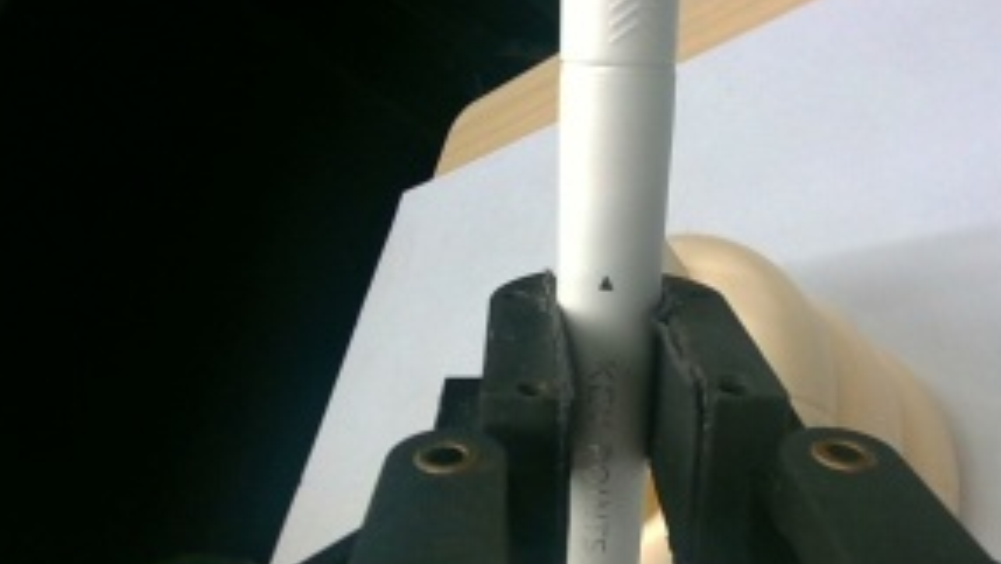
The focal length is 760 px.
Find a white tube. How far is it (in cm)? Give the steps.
Location: (610, 324)
Opposite edges: (559, 292), (657, 295)
Apparent size = √((657 - 559)² + (295 - 292)²) = 98 px
Actual size ≈ 1.2 cm
Distance = focal length · actual size / apparent size = 760 · 1.2 / 98 = 9.3 cm
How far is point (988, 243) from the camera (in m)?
0.24
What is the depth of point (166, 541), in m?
1.06
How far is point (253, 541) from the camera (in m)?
1.13
